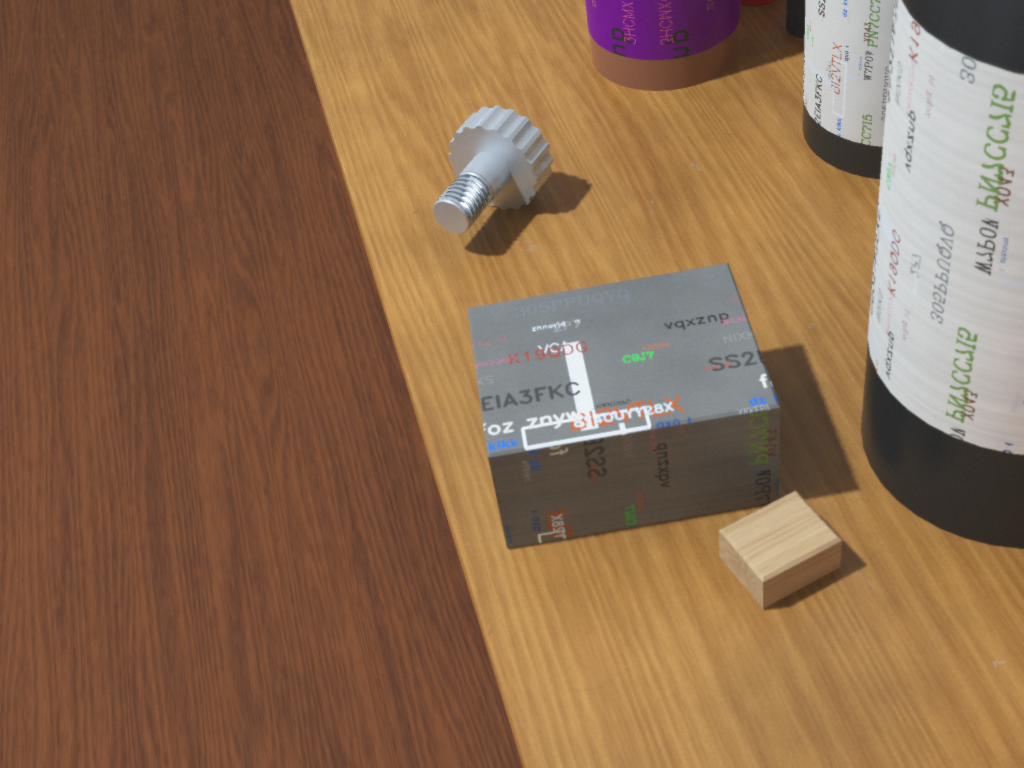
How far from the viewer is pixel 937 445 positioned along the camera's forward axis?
377 millimetres

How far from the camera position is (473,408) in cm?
45.7

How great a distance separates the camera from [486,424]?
39.1 centimetres

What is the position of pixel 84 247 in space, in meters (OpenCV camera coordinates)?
(-0.598, -0.191, 1.910)

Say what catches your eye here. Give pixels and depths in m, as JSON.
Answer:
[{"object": "box", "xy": [624, 405], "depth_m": 0.389}]

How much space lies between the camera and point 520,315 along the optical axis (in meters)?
0.42

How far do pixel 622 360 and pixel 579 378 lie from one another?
1.4 cm

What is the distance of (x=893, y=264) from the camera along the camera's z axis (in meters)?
0.36

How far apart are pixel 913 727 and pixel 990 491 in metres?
0.07

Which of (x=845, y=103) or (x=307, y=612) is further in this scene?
(x=307, y=612)

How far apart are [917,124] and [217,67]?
2.02m

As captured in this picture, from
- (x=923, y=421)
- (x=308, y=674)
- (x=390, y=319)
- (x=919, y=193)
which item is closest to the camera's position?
(x=919, y=193)

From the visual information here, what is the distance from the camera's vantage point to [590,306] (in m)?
0.42

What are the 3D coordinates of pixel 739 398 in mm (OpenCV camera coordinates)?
(64, 4, 386)

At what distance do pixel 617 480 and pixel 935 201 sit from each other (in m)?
0.12

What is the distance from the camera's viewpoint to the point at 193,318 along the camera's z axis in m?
1.77

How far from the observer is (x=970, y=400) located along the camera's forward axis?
358 millimetres

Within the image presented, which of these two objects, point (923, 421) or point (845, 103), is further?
point (845, 103)
